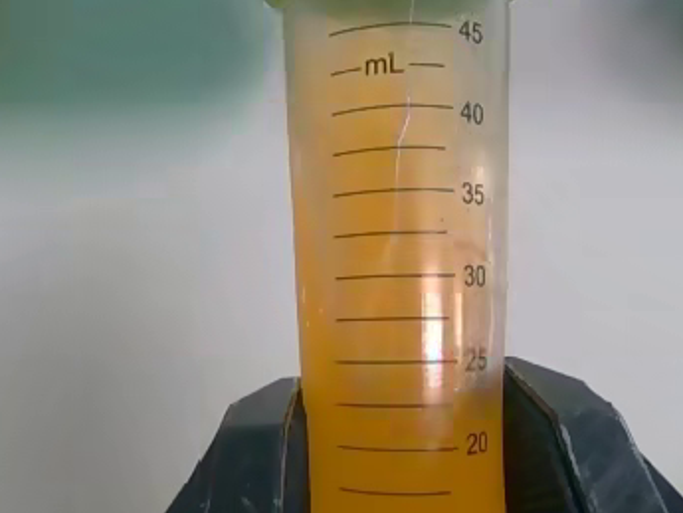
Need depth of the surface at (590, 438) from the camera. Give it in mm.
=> 74 millimeters
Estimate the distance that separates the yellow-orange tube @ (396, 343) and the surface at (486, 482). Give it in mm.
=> 19 millimeters
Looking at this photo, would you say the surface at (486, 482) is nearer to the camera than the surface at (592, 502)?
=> nope
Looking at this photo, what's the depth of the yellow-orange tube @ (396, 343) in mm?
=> 87 millimeters
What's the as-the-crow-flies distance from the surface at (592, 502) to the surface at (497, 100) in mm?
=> 48 millimeters
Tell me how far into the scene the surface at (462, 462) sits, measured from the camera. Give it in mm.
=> 87 millimeters
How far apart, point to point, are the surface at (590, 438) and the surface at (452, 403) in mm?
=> 18 millimeters
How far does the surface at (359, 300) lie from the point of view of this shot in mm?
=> 88 millimeters
